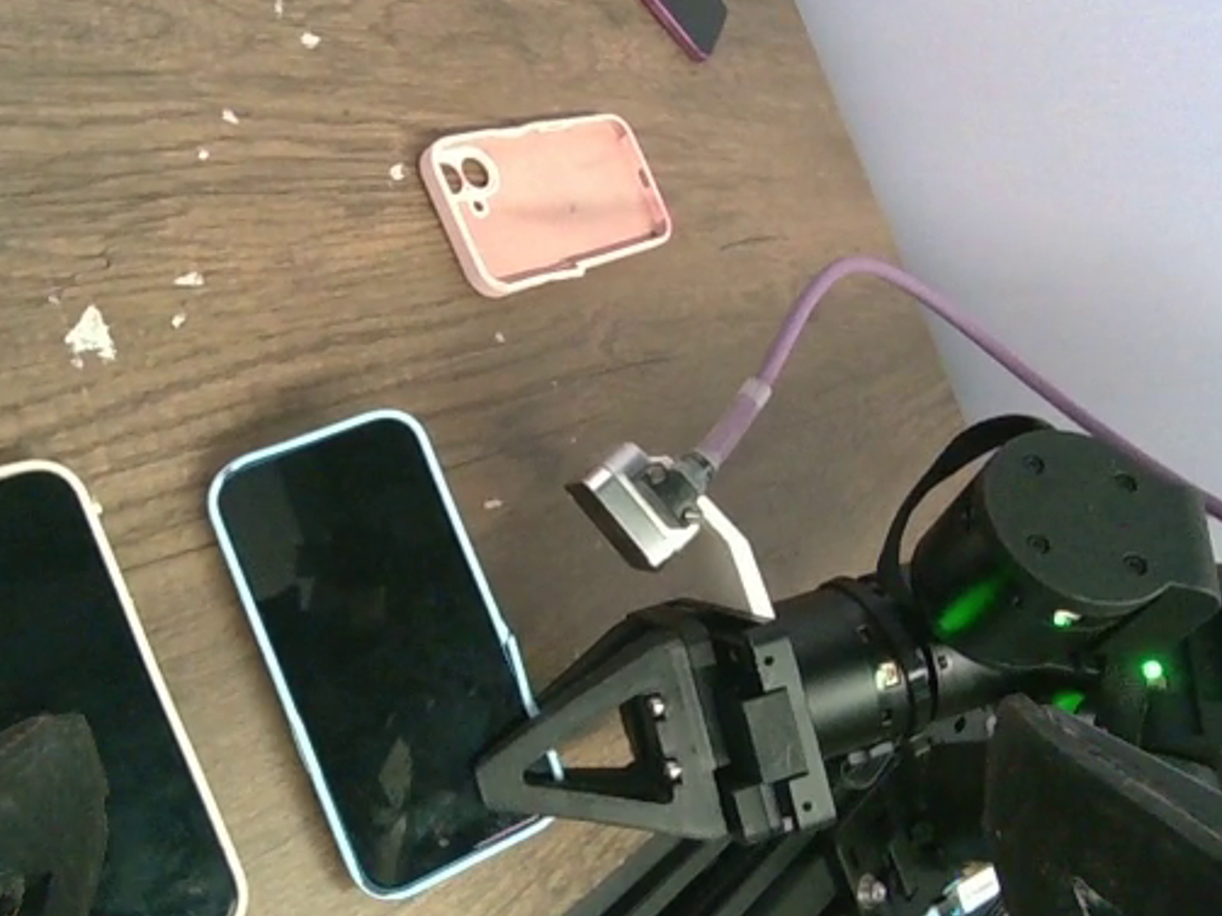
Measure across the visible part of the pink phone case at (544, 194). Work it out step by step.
Physical span ~ 7.9 cm
Edges: (519, 127), (575, 275)
Apparent span = sqrt((575 - 519)**2 + (275 - 127)**2) = 158 px
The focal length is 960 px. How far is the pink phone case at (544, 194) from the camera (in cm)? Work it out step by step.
Distance = focal length * physical span / apparent span = 960 * 7.9 / 158 = 48.0 cm
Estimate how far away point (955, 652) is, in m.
0.305
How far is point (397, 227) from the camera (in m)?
0.410
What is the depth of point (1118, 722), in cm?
31.0
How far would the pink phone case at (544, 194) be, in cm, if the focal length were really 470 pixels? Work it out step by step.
Distance = focal length * physical span / apparent span = 470 * 7.9 / 158 = 23.5 cm
